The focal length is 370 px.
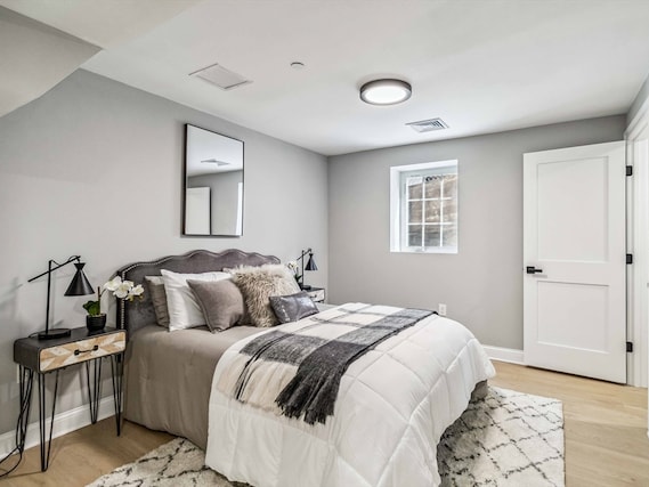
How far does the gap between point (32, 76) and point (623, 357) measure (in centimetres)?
461

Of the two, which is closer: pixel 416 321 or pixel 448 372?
pixel 448 372

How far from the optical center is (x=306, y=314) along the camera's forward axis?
9.49ft

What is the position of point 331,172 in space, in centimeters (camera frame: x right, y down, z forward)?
(10, -97, 514)

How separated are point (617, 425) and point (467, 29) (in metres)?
2.79

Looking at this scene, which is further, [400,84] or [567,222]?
[567,222]

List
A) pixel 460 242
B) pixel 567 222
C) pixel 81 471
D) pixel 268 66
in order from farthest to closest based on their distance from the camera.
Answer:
pixel 460 242 > pixel 567 222 > pixel 268 66 > pixel 81 471

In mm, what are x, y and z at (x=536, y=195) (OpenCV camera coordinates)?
(2117, -477, 3660)

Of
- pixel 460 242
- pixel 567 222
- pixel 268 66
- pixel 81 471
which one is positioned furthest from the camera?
pixel 460 242

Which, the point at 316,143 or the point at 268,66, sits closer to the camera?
the point at 268,66

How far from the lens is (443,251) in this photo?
444 cm

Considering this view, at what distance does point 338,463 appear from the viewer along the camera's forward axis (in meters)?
1.56

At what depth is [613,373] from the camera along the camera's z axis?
130 inches

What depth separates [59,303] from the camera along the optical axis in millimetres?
2533

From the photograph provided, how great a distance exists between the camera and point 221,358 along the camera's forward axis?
85.6 inches

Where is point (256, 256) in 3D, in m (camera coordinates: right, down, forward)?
(-0.71, 0.13, 3.97)

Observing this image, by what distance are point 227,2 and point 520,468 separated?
290 centimetres

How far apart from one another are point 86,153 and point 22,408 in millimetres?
1672

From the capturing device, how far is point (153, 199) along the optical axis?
307 centimetres

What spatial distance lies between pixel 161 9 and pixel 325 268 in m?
3.88

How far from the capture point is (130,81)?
111 inches

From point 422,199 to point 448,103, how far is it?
168 cm

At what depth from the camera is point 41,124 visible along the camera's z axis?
2.46 meters
